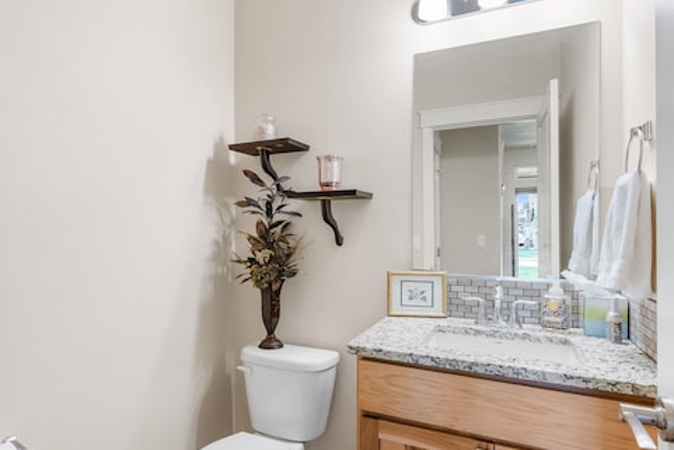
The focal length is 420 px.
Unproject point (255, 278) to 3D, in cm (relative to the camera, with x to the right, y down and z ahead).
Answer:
(-37, 24, 187)

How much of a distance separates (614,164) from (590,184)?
0.10 m

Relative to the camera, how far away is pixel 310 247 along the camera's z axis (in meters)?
2.01

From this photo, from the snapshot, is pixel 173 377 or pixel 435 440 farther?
pixel 173 377

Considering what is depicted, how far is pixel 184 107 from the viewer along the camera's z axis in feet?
6.00

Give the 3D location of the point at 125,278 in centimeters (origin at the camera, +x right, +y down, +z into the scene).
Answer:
(-80, 20, 152)

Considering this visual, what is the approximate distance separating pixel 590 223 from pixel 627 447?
79 centimetres

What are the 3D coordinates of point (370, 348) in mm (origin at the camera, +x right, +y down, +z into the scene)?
(106, 404, 1385)

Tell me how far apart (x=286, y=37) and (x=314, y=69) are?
9.4 inches

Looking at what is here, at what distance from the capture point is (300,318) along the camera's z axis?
6.64 ft

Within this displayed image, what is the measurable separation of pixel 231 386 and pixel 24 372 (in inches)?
43.8

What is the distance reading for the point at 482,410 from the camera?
1247 mm

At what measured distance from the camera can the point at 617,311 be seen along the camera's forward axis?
149cm

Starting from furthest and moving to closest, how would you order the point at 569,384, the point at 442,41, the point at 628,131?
1. the point at 442,41
2. the point at 628,131
3. the point at 569,384

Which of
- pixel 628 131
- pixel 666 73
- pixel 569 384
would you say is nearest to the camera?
pixel 666 73

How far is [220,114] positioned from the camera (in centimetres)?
208

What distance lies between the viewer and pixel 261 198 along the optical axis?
2.09 metres

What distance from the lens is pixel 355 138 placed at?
1.95 meters

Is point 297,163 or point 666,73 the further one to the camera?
point 297,163

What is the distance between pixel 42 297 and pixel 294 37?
157 centimetres

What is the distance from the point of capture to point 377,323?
1.77 m

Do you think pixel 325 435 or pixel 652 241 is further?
pixel 325 435

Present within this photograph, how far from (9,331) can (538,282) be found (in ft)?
5.99
